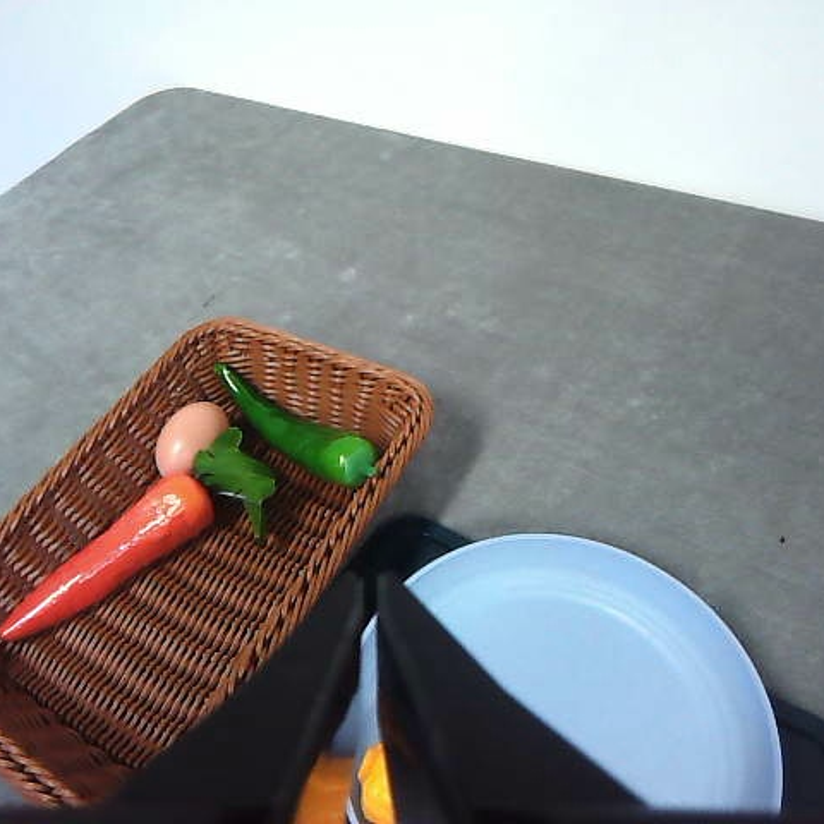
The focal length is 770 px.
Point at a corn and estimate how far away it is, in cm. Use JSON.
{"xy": [369, 795], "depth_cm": 35.6}
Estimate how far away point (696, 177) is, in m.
0.645
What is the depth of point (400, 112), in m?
0.780
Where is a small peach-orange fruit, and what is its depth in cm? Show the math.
Position in the image: (193, 435)
Endpoints: (158, 471), (214, 404)
Size in the image = sqrt((214 - 158)^2 + (471 - 404)^2) = 87 px
Real size: about 5.5 cm
Depth = focal length * real size / size in the image = 770 * 5.5 / 87 = 48.7 cm
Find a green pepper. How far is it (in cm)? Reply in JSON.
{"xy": [292, 435], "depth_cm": 48.3}
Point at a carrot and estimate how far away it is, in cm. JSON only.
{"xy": [114, 553], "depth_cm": 44.8}
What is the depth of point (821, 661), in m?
0.391
